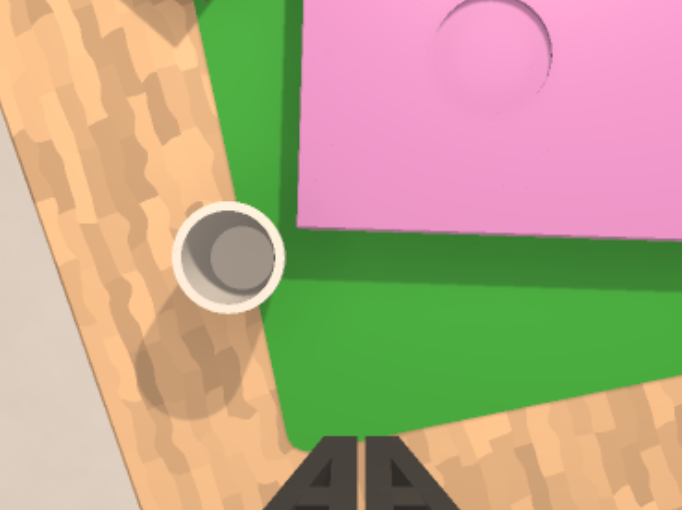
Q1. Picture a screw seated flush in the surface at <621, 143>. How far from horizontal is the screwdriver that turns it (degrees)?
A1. ~90 deg

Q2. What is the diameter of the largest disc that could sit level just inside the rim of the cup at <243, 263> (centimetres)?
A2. ~4.0 cm

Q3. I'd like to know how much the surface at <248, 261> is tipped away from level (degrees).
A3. ~0 deg

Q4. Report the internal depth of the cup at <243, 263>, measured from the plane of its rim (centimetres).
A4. ~4.5 cm

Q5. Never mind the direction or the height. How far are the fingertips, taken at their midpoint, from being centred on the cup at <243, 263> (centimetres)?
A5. ~6.1 cm

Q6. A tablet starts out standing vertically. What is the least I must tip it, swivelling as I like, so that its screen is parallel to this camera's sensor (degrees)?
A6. ~89 deg

